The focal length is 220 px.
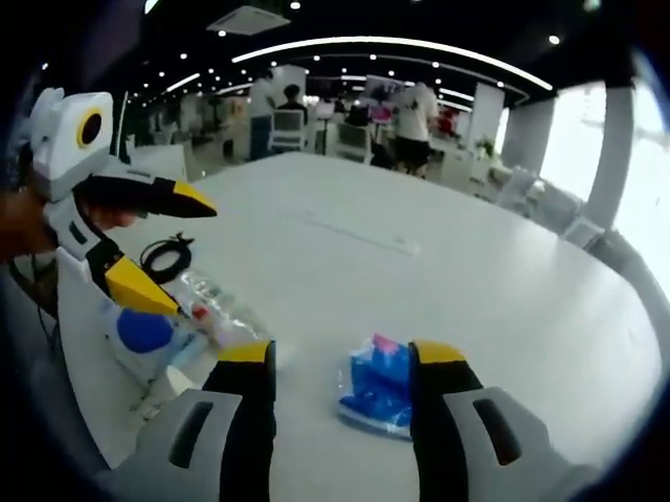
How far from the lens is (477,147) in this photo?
8.090 feet

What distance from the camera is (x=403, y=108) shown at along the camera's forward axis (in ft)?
6.92

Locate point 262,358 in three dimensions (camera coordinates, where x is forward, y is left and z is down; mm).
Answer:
(86, 34, 49)

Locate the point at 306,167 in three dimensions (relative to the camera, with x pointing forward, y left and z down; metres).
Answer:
(0.851, 0.135, -0.320)

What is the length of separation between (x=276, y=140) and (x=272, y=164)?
2.12 meters

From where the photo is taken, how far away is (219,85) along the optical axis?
379.1 centimetres

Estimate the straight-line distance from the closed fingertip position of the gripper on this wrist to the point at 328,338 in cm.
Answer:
13.1

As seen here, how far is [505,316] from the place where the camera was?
0.922 feet

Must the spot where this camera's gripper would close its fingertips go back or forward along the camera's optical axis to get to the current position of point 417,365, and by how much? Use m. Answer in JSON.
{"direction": "back", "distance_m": 0.047}

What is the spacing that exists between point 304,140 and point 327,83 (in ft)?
3.77

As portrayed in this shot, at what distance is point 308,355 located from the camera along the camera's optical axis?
224 mm

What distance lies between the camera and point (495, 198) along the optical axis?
1.98 metres

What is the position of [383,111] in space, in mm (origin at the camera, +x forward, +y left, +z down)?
(2731, -634, -1955)

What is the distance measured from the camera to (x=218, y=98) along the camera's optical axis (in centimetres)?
373.8

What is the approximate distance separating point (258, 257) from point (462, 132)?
18.196 ft

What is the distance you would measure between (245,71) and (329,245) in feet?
19.37

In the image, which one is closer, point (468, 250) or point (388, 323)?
point (388, 323)

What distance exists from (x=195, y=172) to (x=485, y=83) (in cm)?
642.1

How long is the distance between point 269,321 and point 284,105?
3.03 m

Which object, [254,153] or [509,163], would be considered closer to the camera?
[254,153]

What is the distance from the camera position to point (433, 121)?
215.4 cm

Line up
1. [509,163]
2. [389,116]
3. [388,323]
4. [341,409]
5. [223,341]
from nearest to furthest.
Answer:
[341,409], [223,341], [388,323], [389,116], [509,163]

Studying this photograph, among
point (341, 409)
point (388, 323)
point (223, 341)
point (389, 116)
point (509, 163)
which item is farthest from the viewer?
point (509, 163)

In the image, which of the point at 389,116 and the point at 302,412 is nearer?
the point at 302,412

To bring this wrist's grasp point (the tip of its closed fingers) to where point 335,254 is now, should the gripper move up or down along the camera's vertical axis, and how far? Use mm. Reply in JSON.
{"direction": "up", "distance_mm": 42}

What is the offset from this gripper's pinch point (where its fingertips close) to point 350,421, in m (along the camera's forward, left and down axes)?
(0.035, 0.001, 0.111)

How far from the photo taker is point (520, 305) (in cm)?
30.0
